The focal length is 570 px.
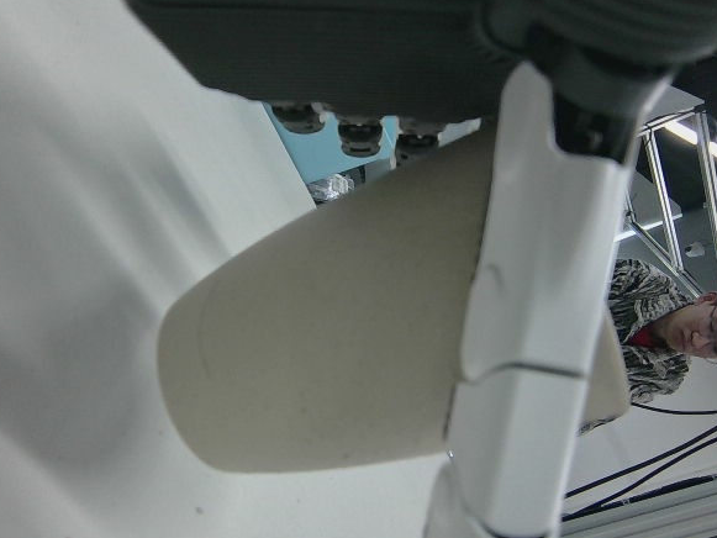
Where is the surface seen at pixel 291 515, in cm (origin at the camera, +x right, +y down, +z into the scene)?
(-3.2, 11.8, 27.5)

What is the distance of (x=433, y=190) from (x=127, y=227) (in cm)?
16.3

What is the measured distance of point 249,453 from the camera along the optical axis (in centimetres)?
13.6

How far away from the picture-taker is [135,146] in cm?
26.3

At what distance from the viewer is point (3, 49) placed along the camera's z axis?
201mm

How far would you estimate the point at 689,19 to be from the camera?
0.059 meters

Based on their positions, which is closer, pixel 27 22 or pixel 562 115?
pixel 562 115

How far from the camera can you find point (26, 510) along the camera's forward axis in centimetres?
14.7

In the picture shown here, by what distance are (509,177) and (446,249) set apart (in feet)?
0.100

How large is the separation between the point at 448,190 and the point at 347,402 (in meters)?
0.048

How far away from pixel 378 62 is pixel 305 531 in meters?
0.257

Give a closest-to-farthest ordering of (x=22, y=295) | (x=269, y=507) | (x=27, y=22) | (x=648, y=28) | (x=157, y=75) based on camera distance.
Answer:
1. (x=648, y=28)
2. (x=22, y=295)
3. (x=27, y=22)
4. (x=269, y=507)
5. (x=157, y=75)

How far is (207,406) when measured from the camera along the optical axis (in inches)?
5.34

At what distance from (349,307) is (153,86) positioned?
24.1 cm

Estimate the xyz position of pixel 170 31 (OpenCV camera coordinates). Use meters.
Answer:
(-0.027, -0.034, 0.081)

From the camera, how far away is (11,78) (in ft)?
0.655

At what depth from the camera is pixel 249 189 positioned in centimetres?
38.4

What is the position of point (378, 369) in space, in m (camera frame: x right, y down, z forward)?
(0.004, 0.020, 0.114)

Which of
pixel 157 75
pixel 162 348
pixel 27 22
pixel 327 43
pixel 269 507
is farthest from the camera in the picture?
pixel 157 75

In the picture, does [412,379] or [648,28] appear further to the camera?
[412,379]

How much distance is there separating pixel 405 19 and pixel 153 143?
23.4 cm

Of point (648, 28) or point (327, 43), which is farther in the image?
point (327, 43)

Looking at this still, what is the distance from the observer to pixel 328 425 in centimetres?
12.2
